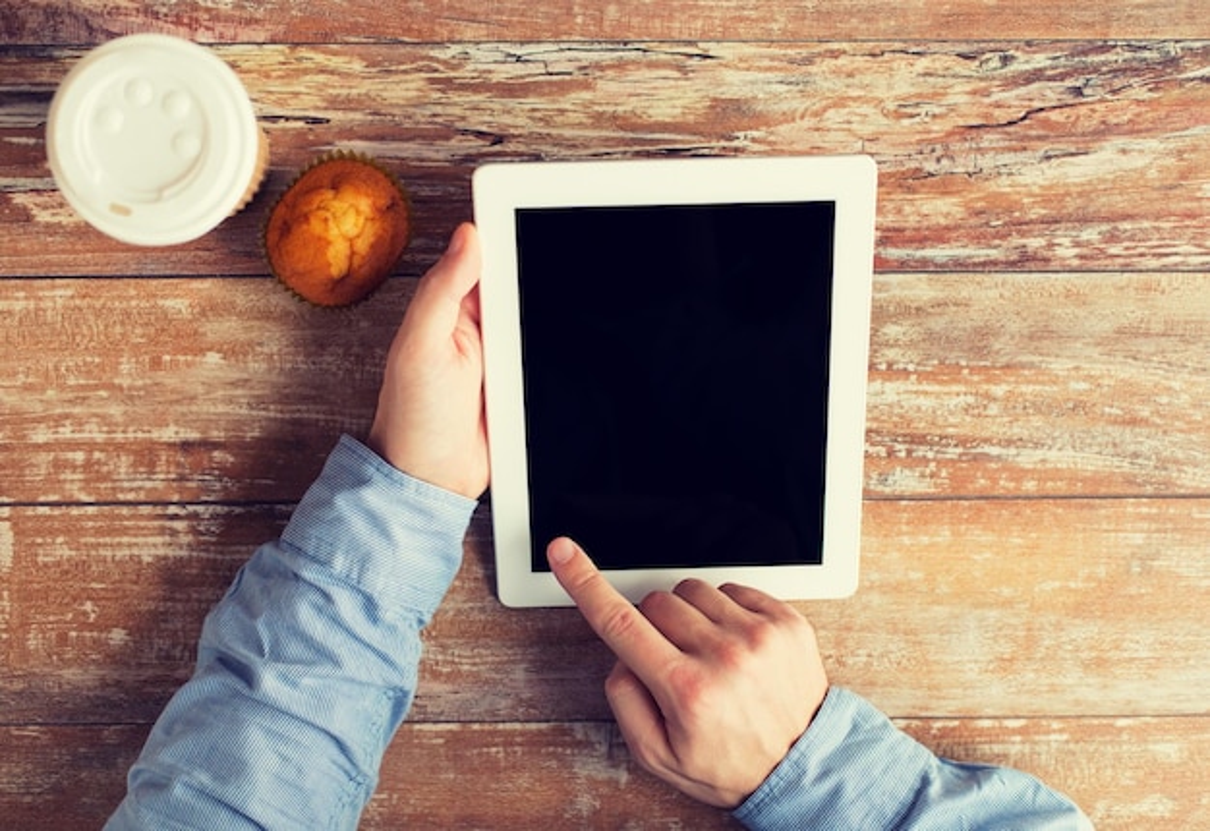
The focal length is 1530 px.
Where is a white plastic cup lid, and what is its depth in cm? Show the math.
Position in the image: (153, 140)
Endpoints: (68, 74), (238, 205)
Size in pixels = √((238 − 68)² + (205 − 74)²) = 215 px
Physical size ≈ 9.7 cm
Depth = focal length × physical size ÷ size in pixels = 1530 × 9.7 ÷ 215 = 69.0 cm
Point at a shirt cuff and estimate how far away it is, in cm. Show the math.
Position in the image: (381, 530)
Endpoints: (310, 487), (453, 574)
Size in pixels = √((453 − 310)² + (574 − 487)²) = 167 px
Physical size ≈ 8.1 cm
Depth = focal length × physical size ÷ size in pixels = 1530 × 8.1 ÷ 167 = 74.2 cm
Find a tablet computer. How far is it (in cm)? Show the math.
Position in the image: (679, 370)
Endpoints: (675, 161), (679, 578)
Size in pixels = √((679 − 675)² + (578 − 161)²) = 417 px
Physical size ≈ 20.5 cm
Depth = focal length × physical size ÷ size in pixels = 1530 × 20.5 ÷ 417 = 75.2 cm
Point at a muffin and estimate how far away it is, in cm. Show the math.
Position in the image: (339, 230)
Endpoints: (292, 288), (385, 172)
Size in pixels = √((385 − 292)² + (288 − 172)²) = 149 px
Physical size ≈ 7.1 cm
Depth = focal length × physical size ÷ size in pixels = 1530 × 7.1 ÷ 149 = 72.9 cm
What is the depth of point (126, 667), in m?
0.802
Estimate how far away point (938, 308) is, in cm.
78.5
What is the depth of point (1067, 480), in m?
0.798
